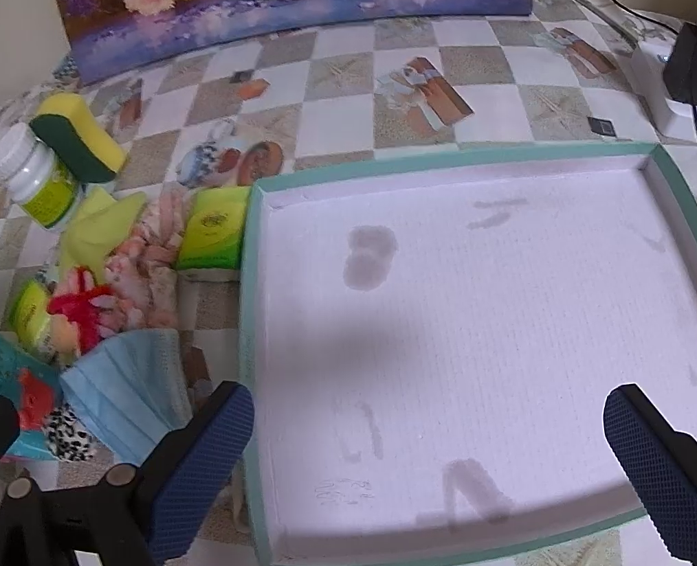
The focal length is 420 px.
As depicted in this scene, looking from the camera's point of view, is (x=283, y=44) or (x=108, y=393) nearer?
(x=108, y=393)

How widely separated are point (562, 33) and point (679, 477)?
45.2 cm

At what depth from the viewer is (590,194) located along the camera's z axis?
10.08 inches

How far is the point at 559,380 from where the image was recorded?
209mm

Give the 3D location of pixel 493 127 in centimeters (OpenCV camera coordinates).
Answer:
(11.0, -12.2, 29.8)

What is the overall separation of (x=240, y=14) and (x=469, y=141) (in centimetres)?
31.6

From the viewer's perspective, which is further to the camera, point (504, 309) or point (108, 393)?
point (504, 309)

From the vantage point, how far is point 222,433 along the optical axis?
0.093 meters

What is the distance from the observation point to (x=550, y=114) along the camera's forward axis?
297 millimetres

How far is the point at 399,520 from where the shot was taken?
0.640 feet

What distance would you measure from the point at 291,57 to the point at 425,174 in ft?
0.732

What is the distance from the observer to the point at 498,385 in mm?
216

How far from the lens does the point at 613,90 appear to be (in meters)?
0.301

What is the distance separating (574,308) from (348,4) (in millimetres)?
386

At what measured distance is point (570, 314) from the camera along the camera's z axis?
0.224 m

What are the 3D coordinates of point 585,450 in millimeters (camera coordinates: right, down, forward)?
(124, 94, 190)

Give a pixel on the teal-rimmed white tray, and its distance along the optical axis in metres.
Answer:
(689, 218), 0.215 metres
